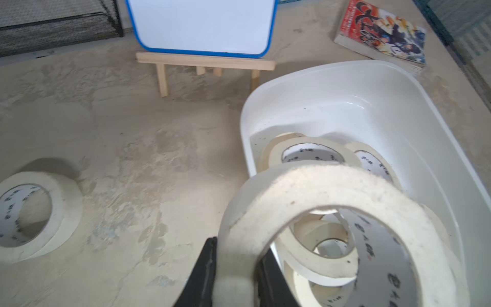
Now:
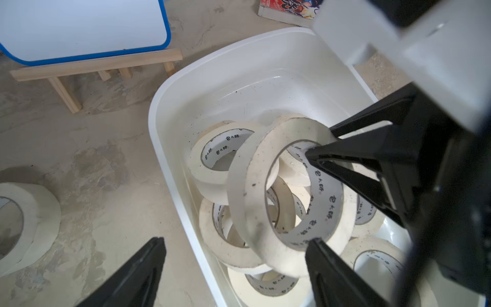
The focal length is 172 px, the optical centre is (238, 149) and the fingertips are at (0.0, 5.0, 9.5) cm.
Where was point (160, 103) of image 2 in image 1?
[251, 105]
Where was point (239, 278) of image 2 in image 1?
[303, 284]
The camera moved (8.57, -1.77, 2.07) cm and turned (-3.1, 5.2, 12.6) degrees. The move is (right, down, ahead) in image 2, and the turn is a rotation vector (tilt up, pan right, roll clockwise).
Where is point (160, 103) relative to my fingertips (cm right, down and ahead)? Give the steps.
Match in image 1: (251, 105)
Lens distortion: small
With the camera's turn undone = (251, 105) rotated by (3.1, -5.2, -12.6) degrees = (224, 95)
Parallax in x = 224 - 160 = 64 px
Pixels from centre = 224 - 238 = -14 px
Depth = (focal length · move right - pixels from centre · move ahead) / parallax = (172 · 8.57 - (-14) · 2.07) / 64 = (1474.04 - (-28.98)) / 64 = 1503.02 / 64 = 23.5 cm
Right of the camera ≈ -10.4 cm
Down from the camera ≈ -5.8 cm
Offset = (right, down, depth) - fingertips = (-10.4, -5.8, 23.5) - (0.0, 5.0, 9.5) = (-10.4, -10.8, 14.0) cm
Would closing now pinch that exact spot? no
